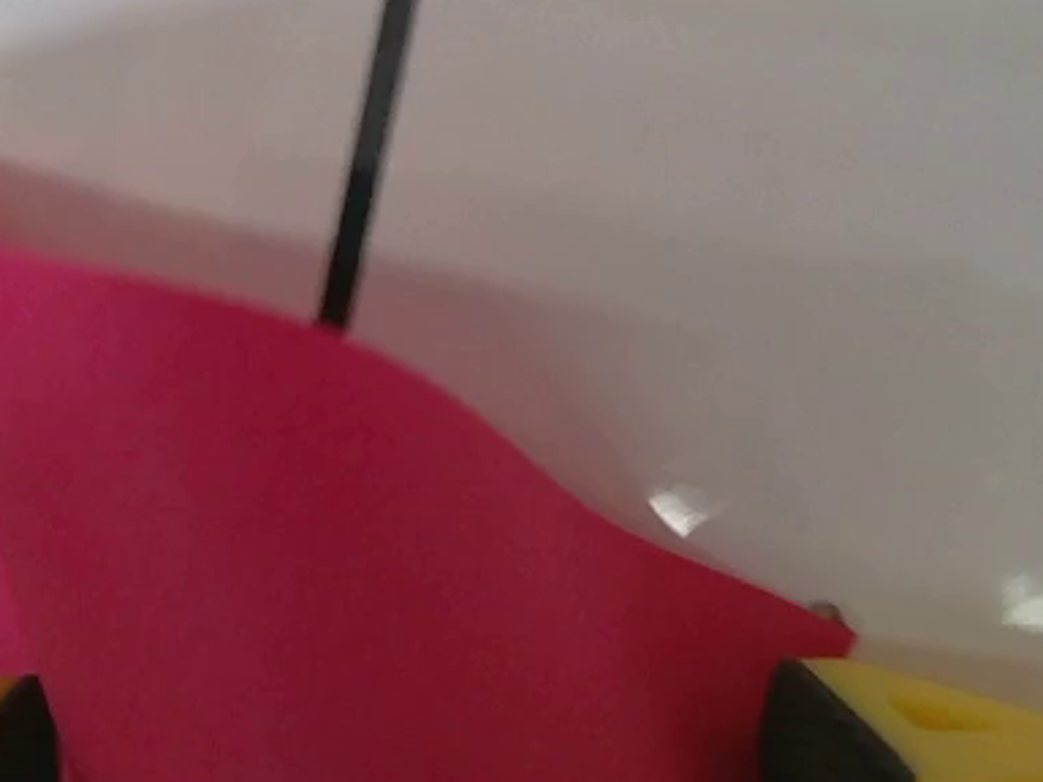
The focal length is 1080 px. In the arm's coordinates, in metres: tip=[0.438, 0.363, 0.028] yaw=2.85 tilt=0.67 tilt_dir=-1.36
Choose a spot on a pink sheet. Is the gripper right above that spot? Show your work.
Pink sheet: pixel (397, 712)
Spot straight below the gripper: (450, 694)
Gap right in the image ≈ -0.006 m
Gap up in the image ≈ -0.002 m
Image right, in the arm's axes = (cos(yaw), sin(yaw)) = (cos(2.85), sin(2.85)) = (-0.958, 0.287)
Image up, in the arm's axes = (-sin(yaw), cos(yaw)) = (-0.287, -0.958)
Move = gap right × image right + gap up × image up = -0.006 × (-0.958, 0.287) + (-0.002) × (-0.287, -0.958) = (0.006, 0.000) m
New position = tip + move = (0.438, 0.363) + (0.006, 0.000) = (0.444, 0.363) m
Length of the move = √(0.006² + 0.000²) = 0.006 m
Lined up (within 0.02 m)? 0.006 < 0.02, so yes
